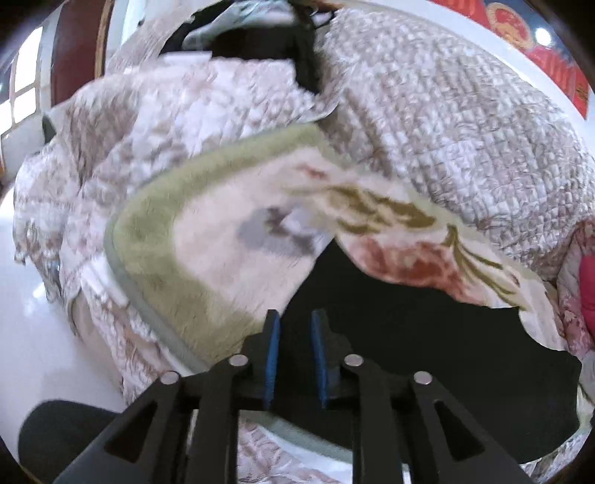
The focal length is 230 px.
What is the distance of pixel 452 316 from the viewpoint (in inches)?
8.34

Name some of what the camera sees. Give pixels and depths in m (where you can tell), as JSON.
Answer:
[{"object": "quilted beige bedspread", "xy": [446, 123], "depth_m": 0.371}, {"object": "fleece floral blanket", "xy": [208, 238], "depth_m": 0.208}, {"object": "red wall poster", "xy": [527, 33]}]

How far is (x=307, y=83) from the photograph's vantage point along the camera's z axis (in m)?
0.41

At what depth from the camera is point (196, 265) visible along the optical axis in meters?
0.19

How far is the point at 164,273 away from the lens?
0.17m

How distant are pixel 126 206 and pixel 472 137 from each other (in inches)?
25.79

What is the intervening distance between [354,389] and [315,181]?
297 mm

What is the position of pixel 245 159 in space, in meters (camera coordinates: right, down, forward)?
(-0.062, -0.124, 0.270)

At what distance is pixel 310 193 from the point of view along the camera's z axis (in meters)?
0.28

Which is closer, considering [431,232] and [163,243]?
[163,243]

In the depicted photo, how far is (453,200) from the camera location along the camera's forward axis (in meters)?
0.43

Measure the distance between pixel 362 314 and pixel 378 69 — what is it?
0.53m

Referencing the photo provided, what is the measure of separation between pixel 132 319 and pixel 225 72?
1.138 ft

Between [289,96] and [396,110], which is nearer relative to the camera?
[289,96]

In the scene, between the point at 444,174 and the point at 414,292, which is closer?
the point at 414,292

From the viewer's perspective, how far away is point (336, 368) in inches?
3.03

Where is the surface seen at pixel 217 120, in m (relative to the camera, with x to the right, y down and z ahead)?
(-0.097, -0.171, 0.241)

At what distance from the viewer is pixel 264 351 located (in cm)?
8.7
